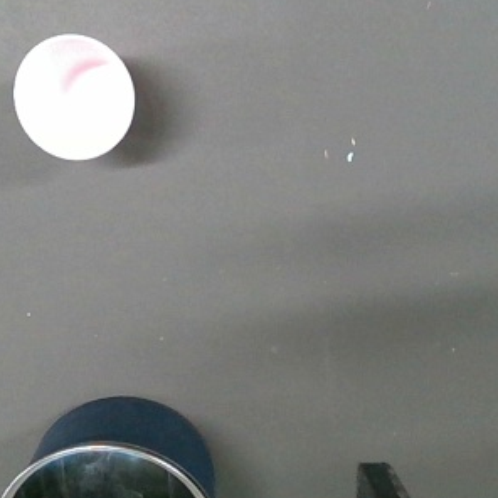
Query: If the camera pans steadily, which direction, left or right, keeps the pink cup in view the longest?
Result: left
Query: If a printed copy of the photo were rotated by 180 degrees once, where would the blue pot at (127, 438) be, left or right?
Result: right
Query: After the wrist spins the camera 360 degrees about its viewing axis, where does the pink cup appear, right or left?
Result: left
